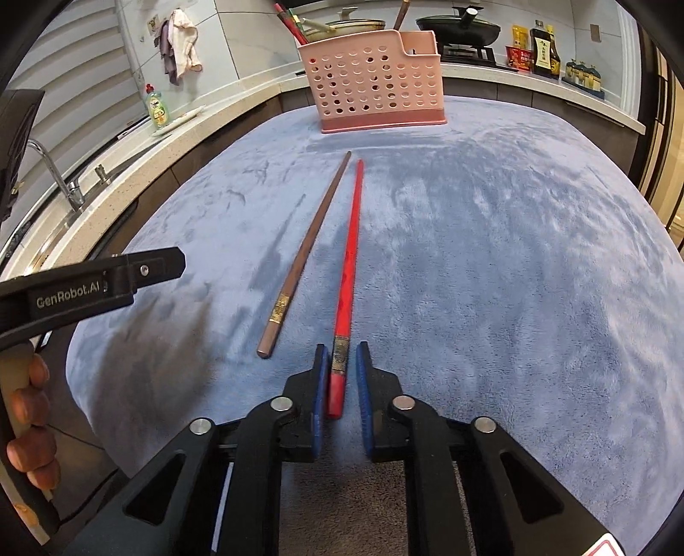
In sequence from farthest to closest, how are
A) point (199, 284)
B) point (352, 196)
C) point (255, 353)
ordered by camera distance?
point (352, 196)
point (199, 284)
point (255, 353)

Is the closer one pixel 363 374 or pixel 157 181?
pixel 363 374

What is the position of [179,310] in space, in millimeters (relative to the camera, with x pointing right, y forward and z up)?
(-124, 172, -17)

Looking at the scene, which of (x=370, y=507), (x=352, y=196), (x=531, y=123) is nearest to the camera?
(x=370, y=507)

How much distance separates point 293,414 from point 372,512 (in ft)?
0.193

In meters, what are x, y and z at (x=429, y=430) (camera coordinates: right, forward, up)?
(0.024, 0.064, -0.040)

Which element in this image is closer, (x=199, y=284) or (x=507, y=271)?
(x=507, y=271)

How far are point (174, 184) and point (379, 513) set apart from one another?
22.19 inches

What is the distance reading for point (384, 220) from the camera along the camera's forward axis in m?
0.183

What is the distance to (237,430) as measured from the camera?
0.210ft

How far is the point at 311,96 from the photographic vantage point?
0.679 m

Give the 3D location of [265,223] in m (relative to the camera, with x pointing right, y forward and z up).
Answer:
(-0.066, 0.215, 0.054)

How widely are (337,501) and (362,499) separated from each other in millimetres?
10

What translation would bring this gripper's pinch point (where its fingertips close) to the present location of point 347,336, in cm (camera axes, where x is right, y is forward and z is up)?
(0.1, 0.0, 1.2)

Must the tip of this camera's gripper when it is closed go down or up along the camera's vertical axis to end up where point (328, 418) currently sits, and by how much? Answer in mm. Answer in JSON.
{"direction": "down", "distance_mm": 22}

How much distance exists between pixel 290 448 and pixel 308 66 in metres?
0.398

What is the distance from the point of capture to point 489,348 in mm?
111

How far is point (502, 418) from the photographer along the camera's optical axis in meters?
0.089

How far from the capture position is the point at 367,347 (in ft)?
0.381

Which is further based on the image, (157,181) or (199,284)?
(157,181)

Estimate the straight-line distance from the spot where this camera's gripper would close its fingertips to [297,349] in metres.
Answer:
0.026

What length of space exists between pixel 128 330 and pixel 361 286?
0.203m

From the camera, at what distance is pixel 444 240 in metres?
0.160

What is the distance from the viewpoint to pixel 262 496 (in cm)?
4.2

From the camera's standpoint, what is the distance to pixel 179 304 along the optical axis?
0.577ft

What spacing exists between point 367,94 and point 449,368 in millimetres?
342

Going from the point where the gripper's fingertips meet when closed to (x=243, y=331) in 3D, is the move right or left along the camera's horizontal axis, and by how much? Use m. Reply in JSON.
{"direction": "left", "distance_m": 0.060}
